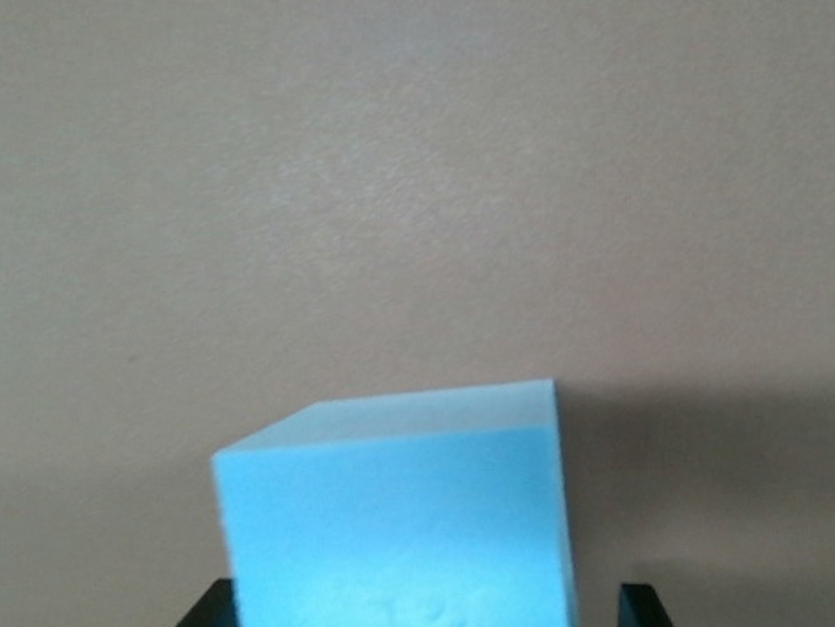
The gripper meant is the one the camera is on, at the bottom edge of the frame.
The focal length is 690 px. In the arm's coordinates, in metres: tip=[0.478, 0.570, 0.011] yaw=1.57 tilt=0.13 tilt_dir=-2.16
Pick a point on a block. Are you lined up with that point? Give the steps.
Block: at (404, 599)
Where the gripper would land: (440, 602)
Gap right in the image ≈ 0.001 m
Gap up in the image ≈ 0.018 m
Image right, in the arm's axes = (cos(yaw), sin(yaw)) = (cos(1.57), sin(1.57)) = (0.001, 1.000)
Image up, in the arm's axes = (-sin(yaw), cos(yaw)) = (-1.000, 0.001)
Move = gap right * image right + gap up * image up = 0.001 * (0.001, 1.000) + 0.018 * (-1.000, 0.001) = (-0.018, 0.001) m
Target = tip + move = (0.478, 0.570) + (-0.018, 0.001) = (0.460, 0.571) m
Length of the move = sqrt((-0.018)^2 + 0.001^2) = 0.018 m
Lined up (within 0.02 m)? 0.018 < 0.02, so yes
